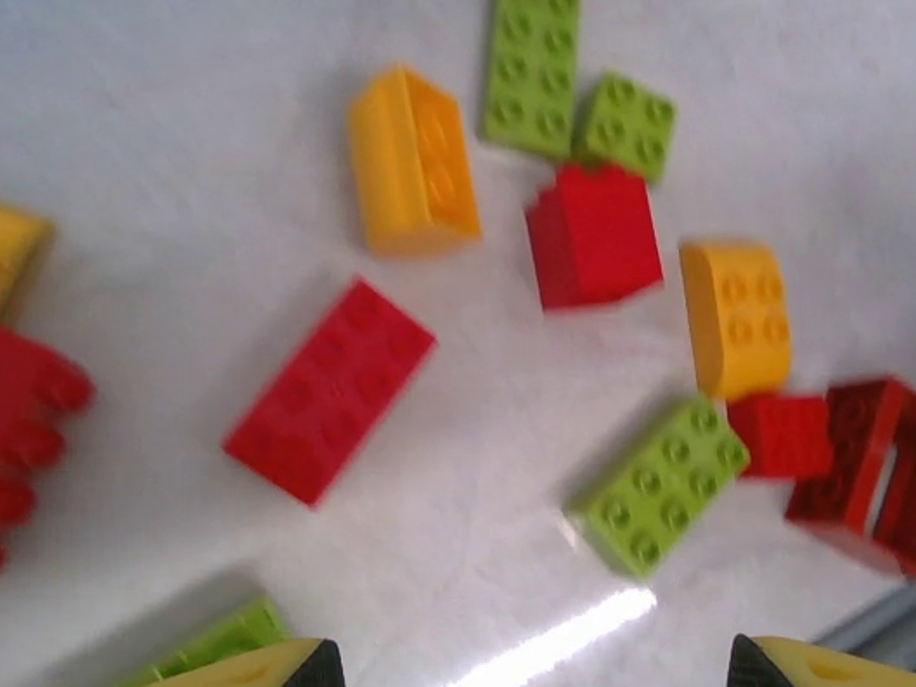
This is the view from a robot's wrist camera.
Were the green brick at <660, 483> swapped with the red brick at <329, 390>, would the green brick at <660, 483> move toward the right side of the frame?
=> No.
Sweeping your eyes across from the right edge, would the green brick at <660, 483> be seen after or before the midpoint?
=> Before.
